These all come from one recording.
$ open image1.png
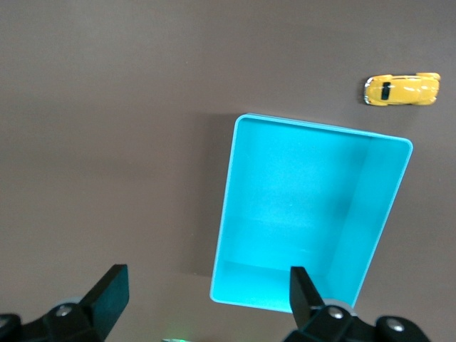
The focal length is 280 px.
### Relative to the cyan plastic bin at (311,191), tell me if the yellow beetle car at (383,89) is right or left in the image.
right

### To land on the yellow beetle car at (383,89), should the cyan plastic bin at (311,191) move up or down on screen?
up

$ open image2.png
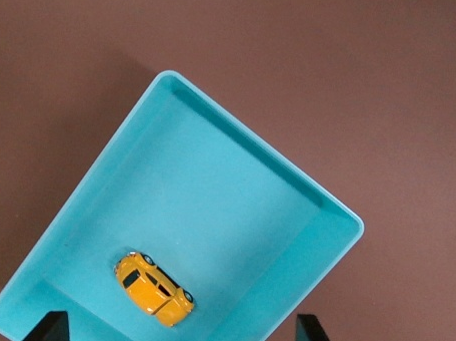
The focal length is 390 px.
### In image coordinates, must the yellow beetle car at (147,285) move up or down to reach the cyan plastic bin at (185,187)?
up

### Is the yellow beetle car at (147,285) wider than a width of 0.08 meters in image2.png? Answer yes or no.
no

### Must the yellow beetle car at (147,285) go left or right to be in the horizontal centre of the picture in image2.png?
right

